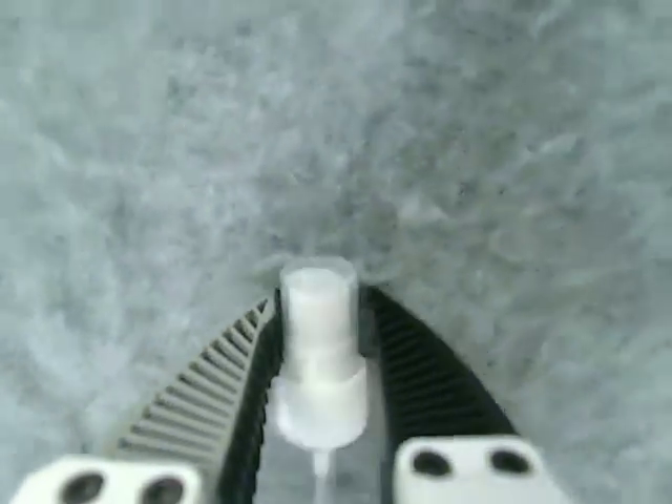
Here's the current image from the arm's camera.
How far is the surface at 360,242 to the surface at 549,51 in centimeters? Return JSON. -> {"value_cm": 6.5}
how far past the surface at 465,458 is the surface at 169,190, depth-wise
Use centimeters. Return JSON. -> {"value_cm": 5.3}
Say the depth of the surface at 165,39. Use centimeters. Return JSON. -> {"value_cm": 11.4}
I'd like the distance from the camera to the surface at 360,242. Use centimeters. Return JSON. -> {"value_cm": 13.2}
